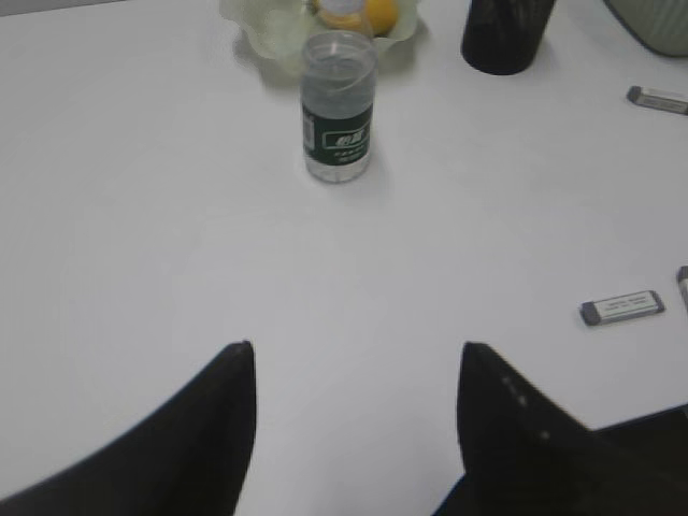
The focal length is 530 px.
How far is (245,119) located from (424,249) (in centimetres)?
21.5

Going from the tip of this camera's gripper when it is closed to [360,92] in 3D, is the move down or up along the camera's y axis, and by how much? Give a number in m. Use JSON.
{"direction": "up", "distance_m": 0.143}

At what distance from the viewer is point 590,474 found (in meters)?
0.070

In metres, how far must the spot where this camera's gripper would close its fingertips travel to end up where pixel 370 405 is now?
0.248

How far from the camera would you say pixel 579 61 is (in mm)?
557

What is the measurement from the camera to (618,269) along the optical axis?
16.43 inches

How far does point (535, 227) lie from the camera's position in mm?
438

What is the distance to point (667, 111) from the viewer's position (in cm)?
51.6

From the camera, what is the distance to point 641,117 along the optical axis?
0.512m

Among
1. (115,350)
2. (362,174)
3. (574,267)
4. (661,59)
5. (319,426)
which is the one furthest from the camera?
(661,59)

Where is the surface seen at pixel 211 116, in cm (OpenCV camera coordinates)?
(-12.7, -11.7, 50.6)

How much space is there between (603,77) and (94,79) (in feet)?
1.685

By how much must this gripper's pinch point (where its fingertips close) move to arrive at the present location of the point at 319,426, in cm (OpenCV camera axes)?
(-1.9, 8.7, 22.7)

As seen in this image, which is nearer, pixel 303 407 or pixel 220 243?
pixel 303 407

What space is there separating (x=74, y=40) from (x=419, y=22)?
0.372 meters

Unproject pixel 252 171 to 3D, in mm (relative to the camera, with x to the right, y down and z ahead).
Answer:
(-82, -60, 469)

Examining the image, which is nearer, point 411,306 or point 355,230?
point 411,306

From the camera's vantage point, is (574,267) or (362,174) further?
(362,174)

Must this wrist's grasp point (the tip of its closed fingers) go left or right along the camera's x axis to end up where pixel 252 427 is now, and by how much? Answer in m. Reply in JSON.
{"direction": "left", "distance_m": 0.023}

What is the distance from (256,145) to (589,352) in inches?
12.71

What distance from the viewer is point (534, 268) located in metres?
0.417

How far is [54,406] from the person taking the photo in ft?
1.157

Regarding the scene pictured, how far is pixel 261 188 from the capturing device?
1.501 ft

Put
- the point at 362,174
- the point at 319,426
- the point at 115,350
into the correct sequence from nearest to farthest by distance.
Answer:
the point at 319,426, the point at 115,350, the point at 362,174

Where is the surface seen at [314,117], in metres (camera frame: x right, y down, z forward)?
(-0.023, -0.093, 0.405)

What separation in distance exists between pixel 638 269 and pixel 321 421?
272 mm

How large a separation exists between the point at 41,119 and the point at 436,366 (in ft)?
1.386
